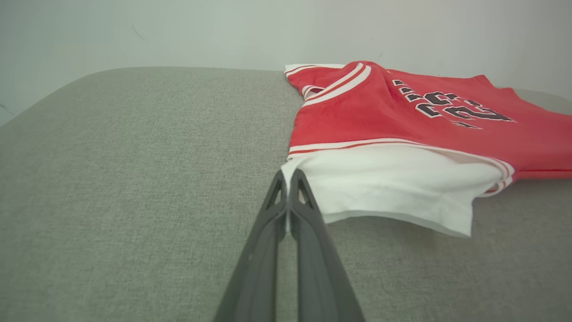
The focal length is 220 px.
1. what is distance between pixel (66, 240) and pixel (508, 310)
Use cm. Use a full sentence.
The vector from pixel (66, 240) to pixel (508, 310) has a length of 27.8 cm.
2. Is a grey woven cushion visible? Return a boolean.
True
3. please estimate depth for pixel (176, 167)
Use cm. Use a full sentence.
The distance from the camera to pixel (176, 167) comes out to 17.5 cm.
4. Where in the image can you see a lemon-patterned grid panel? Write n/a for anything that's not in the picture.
n/a
